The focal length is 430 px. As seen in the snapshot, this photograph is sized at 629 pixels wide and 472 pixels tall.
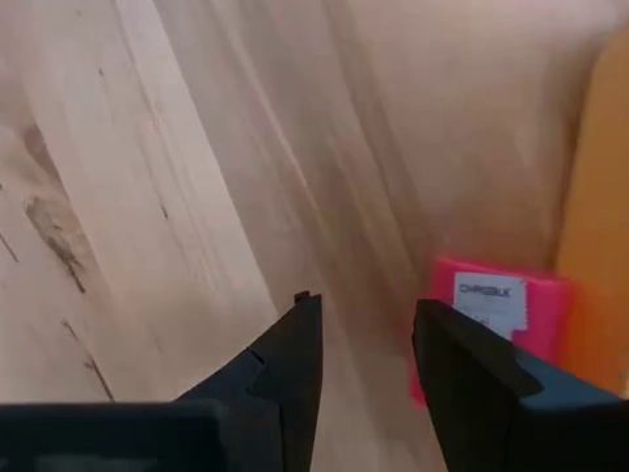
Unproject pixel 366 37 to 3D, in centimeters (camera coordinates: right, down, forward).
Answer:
(1.5, -5.8, 12.3)

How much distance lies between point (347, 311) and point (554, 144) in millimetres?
82

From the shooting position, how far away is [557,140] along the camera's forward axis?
0.418 ft

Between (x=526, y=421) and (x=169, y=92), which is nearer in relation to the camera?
(x=526, y=421)

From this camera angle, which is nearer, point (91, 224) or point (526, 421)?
point (526, 421)

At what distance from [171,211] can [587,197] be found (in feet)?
0.388

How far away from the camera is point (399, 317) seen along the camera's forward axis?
13.0 centimetres

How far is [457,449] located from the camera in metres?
0.077

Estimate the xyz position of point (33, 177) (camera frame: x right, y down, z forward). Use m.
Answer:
(-0.079, -0.016, 0.123)

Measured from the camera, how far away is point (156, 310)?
12.7cm

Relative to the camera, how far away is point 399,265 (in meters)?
0.129

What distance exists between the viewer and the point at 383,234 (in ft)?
0.421

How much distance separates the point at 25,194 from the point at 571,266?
0.511ft

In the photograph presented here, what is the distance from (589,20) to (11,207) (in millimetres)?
179

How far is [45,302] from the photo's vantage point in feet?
0.412

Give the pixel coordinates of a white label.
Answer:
(489,321)

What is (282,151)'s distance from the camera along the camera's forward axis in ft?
0.410
